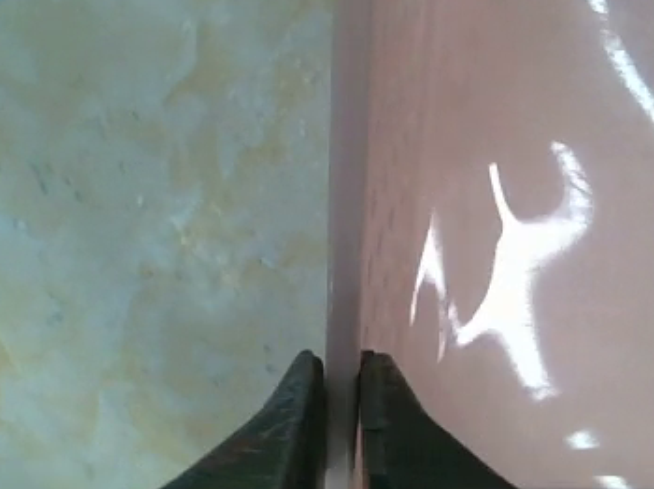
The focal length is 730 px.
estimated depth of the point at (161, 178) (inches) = 8.9
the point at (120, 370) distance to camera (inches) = 10.3
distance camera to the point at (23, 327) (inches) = 10.4
